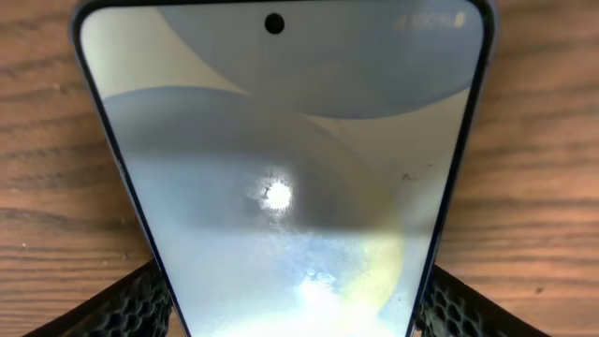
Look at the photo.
Operator: to get to the phone, which way does the gripper go and how far on each axis
Report lengths in cm.
Robot: 0.2 cm left, 5.7 cm up, 1.1 cm back
